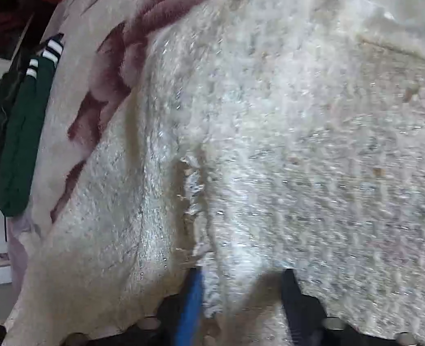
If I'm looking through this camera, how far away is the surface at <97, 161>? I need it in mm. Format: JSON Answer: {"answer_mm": 139}
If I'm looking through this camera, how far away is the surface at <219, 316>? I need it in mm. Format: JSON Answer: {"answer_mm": 100}
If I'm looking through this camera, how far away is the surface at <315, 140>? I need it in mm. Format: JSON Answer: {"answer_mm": 102}
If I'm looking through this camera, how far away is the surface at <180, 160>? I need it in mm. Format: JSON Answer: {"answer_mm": 114}
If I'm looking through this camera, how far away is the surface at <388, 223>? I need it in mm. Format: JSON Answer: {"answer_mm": 86}
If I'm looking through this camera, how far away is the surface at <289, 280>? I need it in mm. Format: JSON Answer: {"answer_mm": 89}
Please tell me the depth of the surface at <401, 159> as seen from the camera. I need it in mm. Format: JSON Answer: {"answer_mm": 89}
